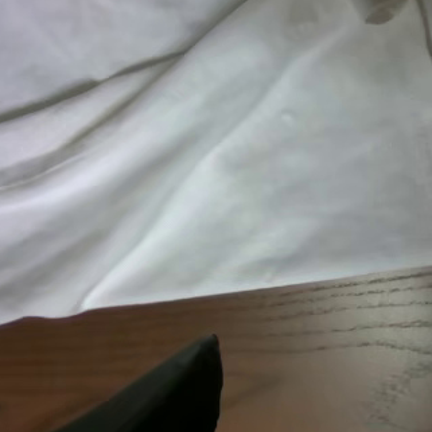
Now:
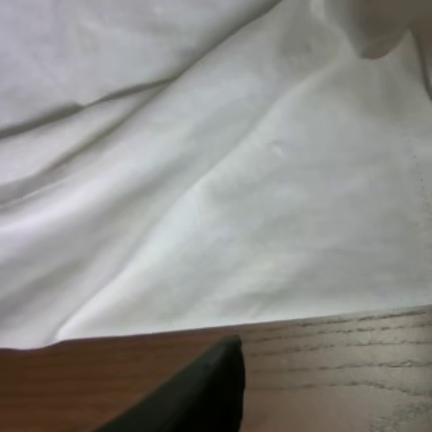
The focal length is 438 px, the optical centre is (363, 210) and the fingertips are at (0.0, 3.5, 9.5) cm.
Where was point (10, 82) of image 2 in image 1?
[27, 62]
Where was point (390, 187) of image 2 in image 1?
[396, 152]
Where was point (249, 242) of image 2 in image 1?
[261, 210]
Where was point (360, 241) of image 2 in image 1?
[367, 206]
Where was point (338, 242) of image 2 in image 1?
[347, 207]
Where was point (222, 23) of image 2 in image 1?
out of view
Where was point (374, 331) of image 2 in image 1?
[384, 293]
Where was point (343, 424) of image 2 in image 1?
[355, 384]
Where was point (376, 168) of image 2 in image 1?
[382, 134]
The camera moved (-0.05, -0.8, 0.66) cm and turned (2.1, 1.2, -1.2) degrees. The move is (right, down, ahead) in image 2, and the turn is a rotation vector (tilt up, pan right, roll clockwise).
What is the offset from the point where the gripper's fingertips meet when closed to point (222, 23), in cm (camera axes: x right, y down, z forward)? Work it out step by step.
In image 1: out of view, so can't triangulate
Estimated depth ≈ 15.8 cm
Right of the camera = (x − centre x) × depth / focal length = (222 − 363) × 15.8 / 438 = -5.1 cm
Down from the camera = (y − centre y) × depth / focal length = (23 − 210) × 15.8 / 438 = -6.7 cm
Offset = (right, down, depth) − fingertips = (-5.1, -6.7, 15.8) − (0.0, 3.5, 9.5) = (-5.1, -10.2, 6.3) cm
Between the fingers? no
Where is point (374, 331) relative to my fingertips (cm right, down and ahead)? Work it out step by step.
In image 1: (384, 293)
Lens distortion: small
Corrected for the turn = (384, 293) rotated by (-2.1, -1.2, 1.2) degrees = (373, 310)
Disparity in y = 310 − 331 = -21 px
Pixels from centre = 310 − 210 = 100 px
Depth = (focal length × move down − pixels from centre × move ahead) / disparity = (438 × (-0.8) − 100 × 0.66) / (-21) = (-350.4 − 66) / (-21) = -416.4 / (-21) = 19.8 cm
Right of the camera = (x − centre x) × depth / focal length = (374 − 363) × 19.8 / 438 = 0.5 cm
Down from the camera = (y − centre y) × depth / focal length = (331 − 210) × 19.8 / 438 = 5.5 cm
Offset = (right, down, depth) − fingertips = (0.5, 5.5, 19.8) − (0.0, 3.5, 9.5) = (0.5, 2.0, 10.3) cm
Between the fingers? no
